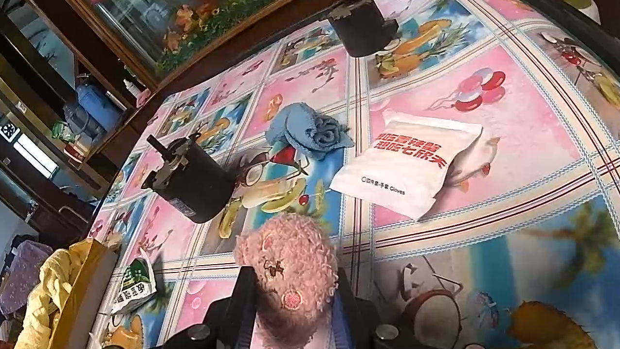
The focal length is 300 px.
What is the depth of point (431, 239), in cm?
14.1
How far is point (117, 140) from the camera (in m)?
1.540
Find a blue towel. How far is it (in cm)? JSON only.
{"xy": [313, 132], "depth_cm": 20.6}
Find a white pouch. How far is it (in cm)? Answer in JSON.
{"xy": [399, 174], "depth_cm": 16.3}
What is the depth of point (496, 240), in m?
0.118
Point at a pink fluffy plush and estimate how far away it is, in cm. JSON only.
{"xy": [291, 255], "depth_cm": 10.8}
